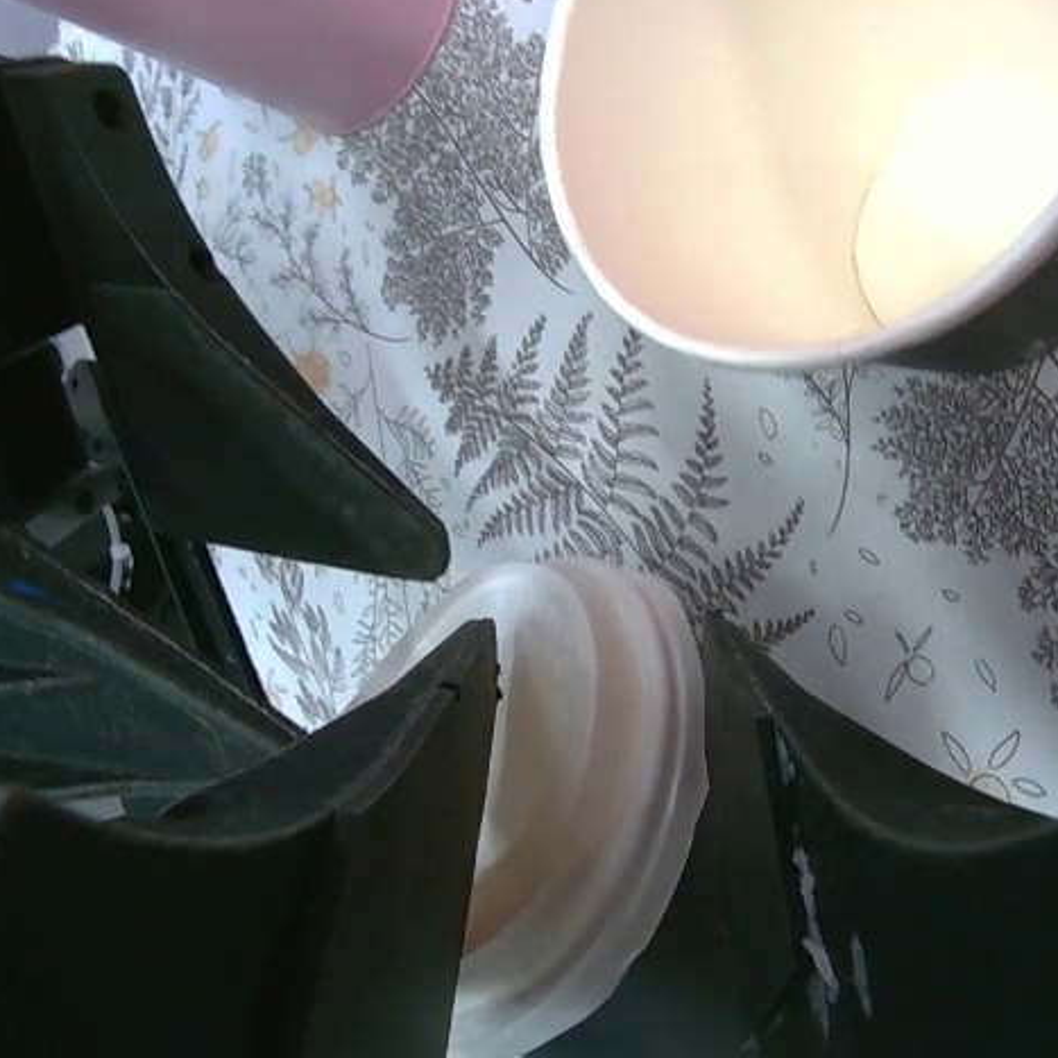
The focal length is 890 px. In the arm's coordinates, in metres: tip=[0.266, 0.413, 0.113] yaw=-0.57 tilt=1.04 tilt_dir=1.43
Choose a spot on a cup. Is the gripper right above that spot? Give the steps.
Cup: at (814, 168)
Spot straight below the gripper: (597, 638)
Error right in the image ≈ 0.015 m
Error up in the image ≈ 0.097 m
Image right, in the arm's axes = (cos(yaw), sin(yaw)) = (cos(-0.57), sin(-0.57)) = (0.842, -0.540)
Image up, in the arm's axes = (-sin(yaw), cos(yaw)) = (0.540, 0.842)
Move = error right × image right + error up × image up = 0.015 × (0.842, -0.540) + 0.097 × (0.540, 0.842) = (0.065, 0.074) m
Target = tip + move = (0.266, 0.413) + (0.065, 0.074) = (0.331, 0.487) m
Distance to move = √(0.065² + 0.074²) = 0.098 m
Lined up (within 0.02 m)? 0.098 ≥ 0.02, so no
